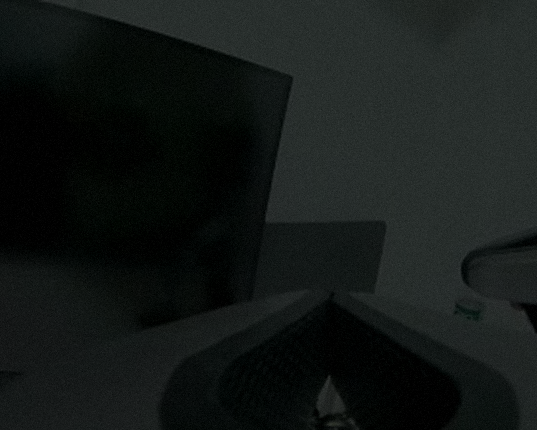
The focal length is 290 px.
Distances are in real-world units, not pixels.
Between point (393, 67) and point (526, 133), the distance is 16.3 in.
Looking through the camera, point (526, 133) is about 22.6 in away.
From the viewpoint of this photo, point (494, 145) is 25.4 in away.
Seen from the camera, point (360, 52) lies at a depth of 23.4 in.
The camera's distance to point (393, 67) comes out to 25.7 in.
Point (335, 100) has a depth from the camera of 23.5 in.
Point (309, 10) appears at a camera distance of 20.2 in.
